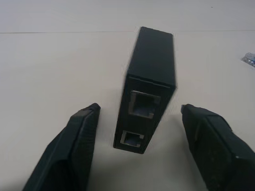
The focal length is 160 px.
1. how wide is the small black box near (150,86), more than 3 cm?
no
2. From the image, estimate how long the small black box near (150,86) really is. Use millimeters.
Approximately 72 mm.
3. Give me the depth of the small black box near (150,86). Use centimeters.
About 6.1 cm.
